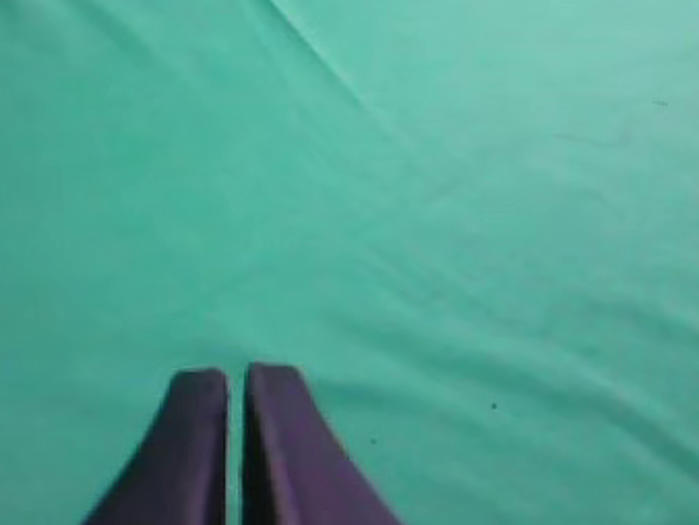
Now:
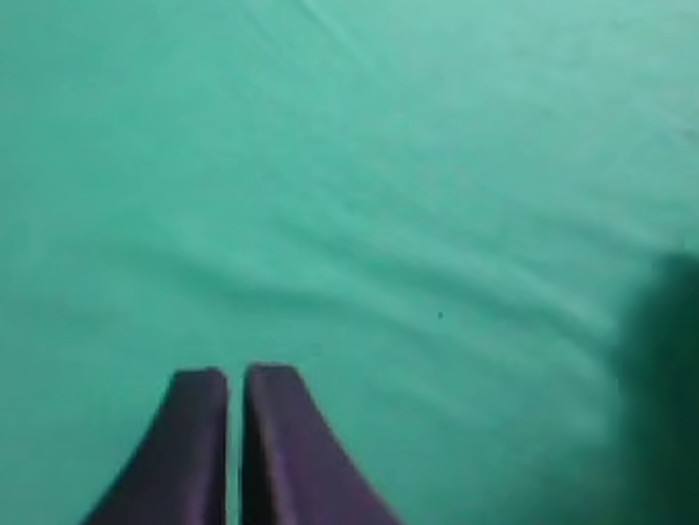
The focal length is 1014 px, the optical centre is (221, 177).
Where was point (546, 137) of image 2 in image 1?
[592, 218]
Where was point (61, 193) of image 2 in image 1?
[121, 290]
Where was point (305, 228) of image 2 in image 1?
[356, 319]
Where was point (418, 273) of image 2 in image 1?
[470, 362]
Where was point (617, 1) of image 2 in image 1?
[657, 76]
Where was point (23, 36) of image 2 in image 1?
[81, 134]
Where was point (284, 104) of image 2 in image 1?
[332, 193]
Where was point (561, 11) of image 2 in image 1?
[602, 88]
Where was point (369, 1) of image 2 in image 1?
[411, 85]
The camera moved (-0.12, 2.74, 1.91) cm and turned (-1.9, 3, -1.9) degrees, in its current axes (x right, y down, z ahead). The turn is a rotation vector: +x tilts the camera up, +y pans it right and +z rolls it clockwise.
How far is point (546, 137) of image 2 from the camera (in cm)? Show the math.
Same point in image 1: (592, 218)
Lens distortion: small
Without the rotation = (592, 218) rotated by (1.9, -3, 1.9) degrees = (532, 195)
Disparity in y = 195 - 137 = 58 px
Pixels from centre = 195 - 177 = 18 px
Depth = (focal length * move down - pixels from centre * move ahead) / disparity = (1014 * 2.74 - 18 * 1.91) / 58 = (2778.36 - 34.38) / 58 = 2743.98 / 58 = 47.3 cm
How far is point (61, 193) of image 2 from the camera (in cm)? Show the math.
Same point in image 1: (121, 290)
Lens distortion: small
Without the rotation = (121, 290) rotated by (1.9, -3, 1.9) degrees = (64, 252)
Disparity in y = 252 - 193 = 59 px
Pixels from centre = 252 - 177 = 75 px
Depth = (focal length * move down - pixels from centre * move ahead) / disparity = (1014 * 2.74 - 75 * 1.91) / 59 = (2778.36 - 143.25) / 59 = 2635.11 / 59 = 44.7 cm
